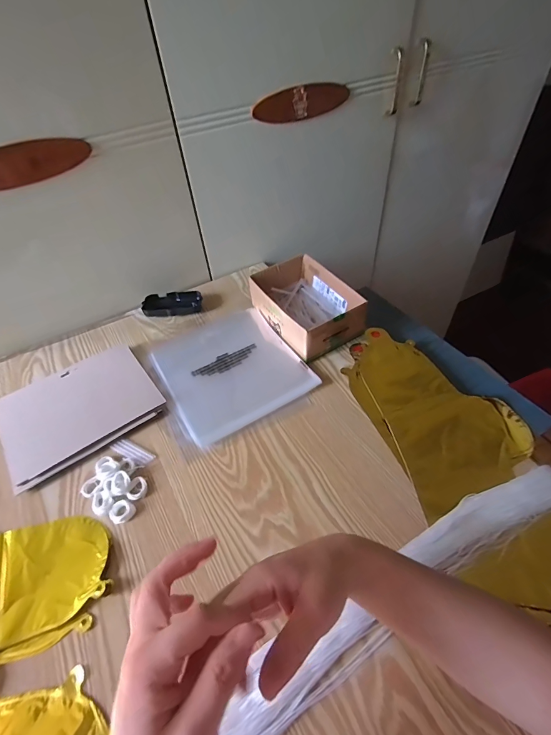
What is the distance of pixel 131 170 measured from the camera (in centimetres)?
65.6

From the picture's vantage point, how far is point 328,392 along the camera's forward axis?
1.786ft

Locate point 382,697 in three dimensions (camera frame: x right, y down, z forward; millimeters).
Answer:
(94, 292, 316)

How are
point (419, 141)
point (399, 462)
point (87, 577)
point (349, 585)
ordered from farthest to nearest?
point (419, 141), point (399, 462), point (87, 577), point (349, 585)

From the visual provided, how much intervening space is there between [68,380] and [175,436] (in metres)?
0.21

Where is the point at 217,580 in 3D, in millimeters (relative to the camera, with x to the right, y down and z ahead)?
(-63, 230, 385)

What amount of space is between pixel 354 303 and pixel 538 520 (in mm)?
379

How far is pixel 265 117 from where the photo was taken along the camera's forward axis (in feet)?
2.03

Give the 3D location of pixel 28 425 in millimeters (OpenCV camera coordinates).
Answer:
(-361, 85, 520)

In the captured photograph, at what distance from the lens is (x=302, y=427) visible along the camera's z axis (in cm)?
50.5

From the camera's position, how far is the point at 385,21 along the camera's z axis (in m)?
0.65

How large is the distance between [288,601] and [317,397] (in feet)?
1.08

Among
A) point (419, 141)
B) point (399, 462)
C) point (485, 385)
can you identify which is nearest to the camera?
point (399, 462)

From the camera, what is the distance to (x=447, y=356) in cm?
60.2

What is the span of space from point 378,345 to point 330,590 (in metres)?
0.43

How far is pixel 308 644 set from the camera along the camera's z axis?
216 millimetres

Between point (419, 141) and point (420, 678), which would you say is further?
point (419, 141)

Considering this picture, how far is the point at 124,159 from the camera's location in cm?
64.0

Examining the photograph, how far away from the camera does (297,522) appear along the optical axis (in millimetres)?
419

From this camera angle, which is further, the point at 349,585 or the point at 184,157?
the point at 184,157

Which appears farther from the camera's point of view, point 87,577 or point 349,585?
point 87,577

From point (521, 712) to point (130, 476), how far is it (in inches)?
17.05

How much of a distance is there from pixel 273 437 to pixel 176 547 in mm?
179
